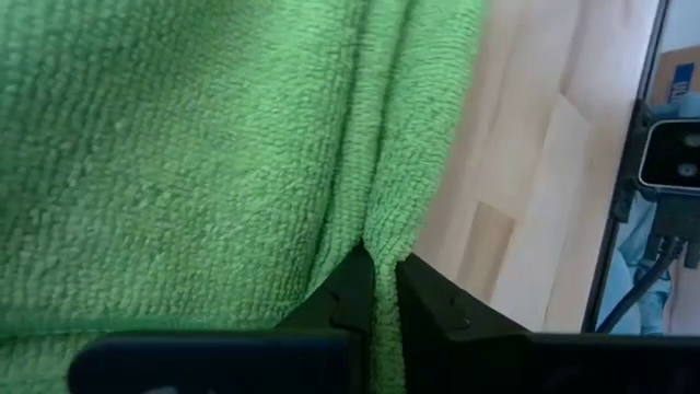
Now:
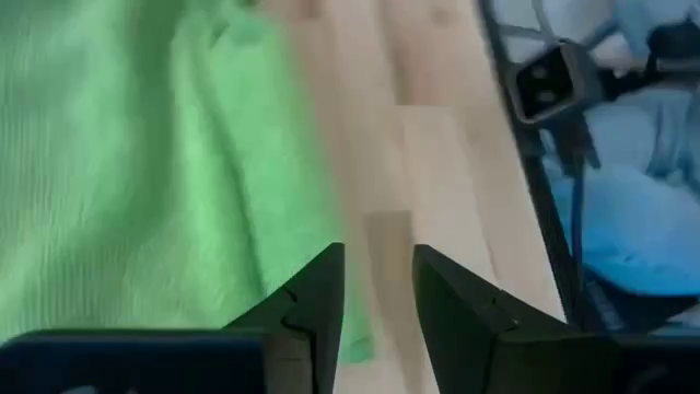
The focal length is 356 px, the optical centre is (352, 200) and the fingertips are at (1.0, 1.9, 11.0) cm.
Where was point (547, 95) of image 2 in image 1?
[687, 168]
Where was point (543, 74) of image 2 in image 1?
[698, 145]
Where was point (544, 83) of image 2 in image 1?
[692, 155]
